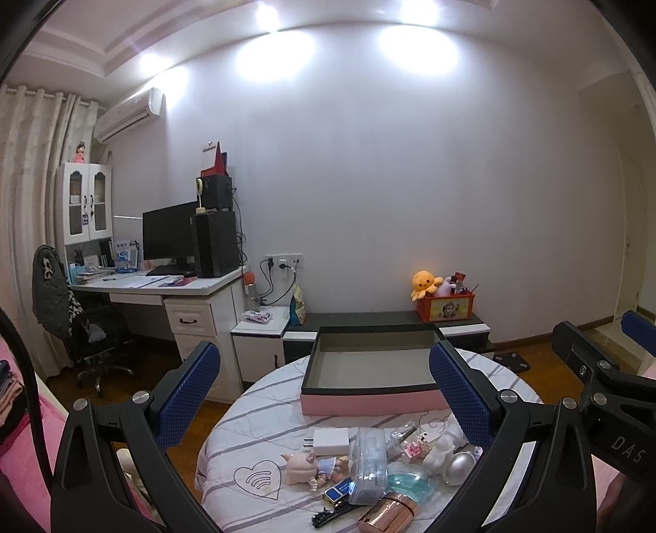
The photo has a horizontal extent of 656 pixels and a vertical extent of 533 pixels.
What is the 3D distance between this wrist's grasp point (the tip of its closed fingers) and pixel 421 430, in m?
0.297

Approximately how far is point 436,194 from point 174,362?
7.210 feet

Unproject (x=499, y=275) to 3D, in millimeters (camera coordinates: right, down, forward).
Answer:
(1205, 33, 1426)

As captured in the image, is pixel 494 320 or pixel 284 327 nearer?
pixel 284 327

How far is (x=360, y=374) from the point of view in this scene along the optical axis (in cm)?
45.6

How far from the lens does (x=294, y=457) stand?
0.786ft

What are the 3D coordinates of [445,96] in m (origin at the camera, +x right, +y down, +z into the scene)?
(0.811, -1.149, 1.236)

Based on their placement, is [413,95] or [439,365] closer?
[439,365]

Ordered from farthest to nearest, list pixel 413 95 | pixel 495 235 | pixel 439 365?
pixel 495 235
pixel 413 95
pixel 439 365

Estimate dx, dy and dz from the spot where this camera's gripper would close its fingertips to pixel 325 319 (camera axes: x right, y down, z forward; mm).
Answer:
(14, 257, 1353)

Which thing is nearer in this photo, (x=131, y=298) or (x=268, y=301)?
(x=131, y=298)

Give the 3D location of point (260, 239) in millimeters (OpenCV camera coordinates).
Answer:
(-394, -193, 1546)

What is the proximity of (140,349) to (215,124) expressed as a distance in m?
1.953

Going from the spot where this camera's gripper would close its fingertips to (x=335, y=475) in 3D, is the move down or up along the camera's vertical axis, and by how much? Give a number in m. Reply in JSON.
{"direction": "down", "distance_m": 0.210}

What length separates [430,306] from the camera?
4.286 ft

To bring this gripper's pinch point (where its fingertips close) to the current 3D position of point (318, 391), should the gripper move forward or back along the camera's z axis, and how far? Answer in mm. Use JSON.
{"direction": "forward", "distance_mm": 217}

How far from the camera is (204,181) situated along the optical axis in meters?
1.232

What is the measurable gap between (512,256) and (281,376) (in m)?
1.698

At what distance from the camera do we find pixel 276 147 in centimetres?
142.4

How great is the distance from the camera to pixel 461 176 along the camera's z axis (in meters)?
1.338

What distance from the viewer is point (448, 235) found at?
4.658ft

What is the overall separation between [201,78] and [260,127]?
2.564ft

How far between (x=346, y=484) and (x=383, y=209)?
1.403 m

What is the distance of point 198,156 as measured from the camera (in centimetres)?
148.7

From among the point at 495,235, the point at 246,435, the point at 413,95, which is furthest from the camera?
the point at 495,235

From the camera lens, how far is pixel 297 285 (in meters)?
1.522

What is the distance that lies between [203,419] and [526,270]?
229.3cm
